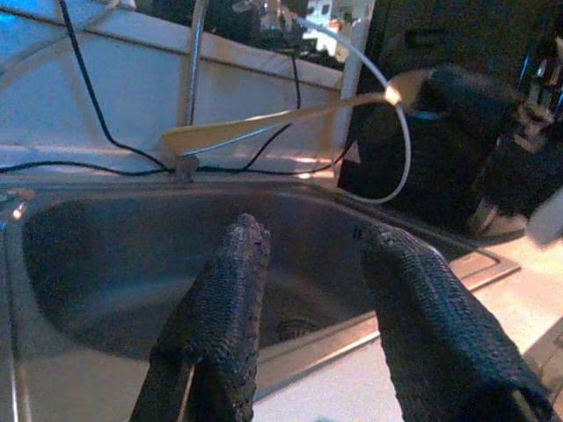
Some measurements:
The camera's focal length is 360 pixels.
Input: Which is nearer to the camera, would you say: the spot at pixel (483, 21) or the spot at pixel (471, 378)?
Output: The spot at pixel (471, 378).
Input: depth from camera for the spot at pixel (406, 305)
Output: 7.0 cm.
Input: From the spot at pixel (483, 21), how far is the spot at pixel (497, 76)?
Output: 8.0 cm.
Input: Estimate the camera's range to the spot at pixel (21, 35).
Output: 41.7 cm.
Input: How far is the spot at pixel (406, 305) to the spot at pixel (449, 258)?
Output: 45.4 cm.
